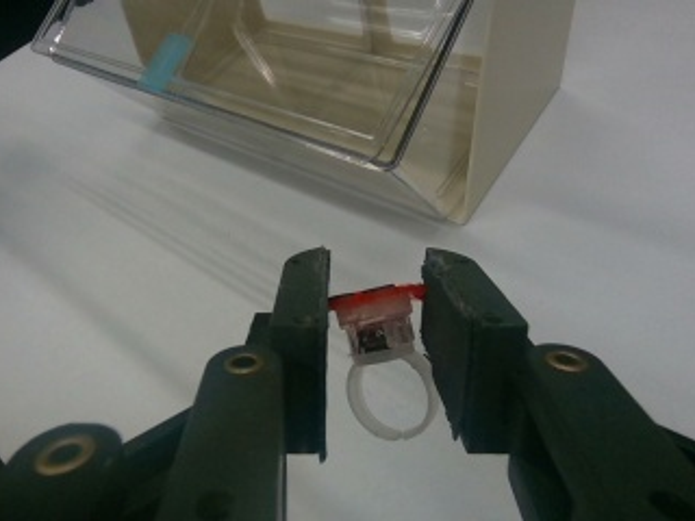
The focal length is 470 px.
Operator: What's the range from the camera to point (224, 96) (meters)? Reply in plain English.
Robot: Along the camera's viewing axis, point (224, 96) is 0.205 m out.
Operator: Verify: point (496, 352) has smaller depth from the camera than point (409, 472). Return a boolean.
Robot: true
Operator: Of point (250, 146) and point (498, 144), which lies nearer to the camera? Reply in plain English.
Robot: Of point (250, 146) and point (498, 144), nearest the camera position is point (498, 144).
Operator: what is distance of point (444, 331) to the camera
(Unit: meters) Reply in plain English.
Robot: The photo places point (444, 331) at a depth of 0.087 m.
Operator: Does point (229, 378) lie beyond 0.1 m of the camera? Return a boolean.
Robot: false
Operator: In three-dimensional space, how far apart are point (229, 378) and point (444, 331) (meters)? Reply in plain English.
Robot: The segment joining point (229, 378) and point (444, 331) has a length of 0.040 m.
